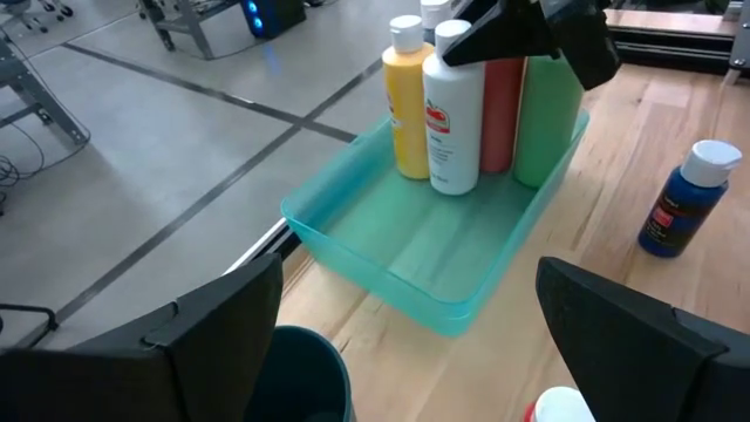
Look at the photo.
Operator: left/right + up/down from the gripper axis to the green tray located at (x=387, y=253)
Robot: 2 mm to the left and 103 mm down.
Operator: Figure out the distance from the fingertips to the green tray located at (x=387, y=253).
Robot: Approximately 253 mm.
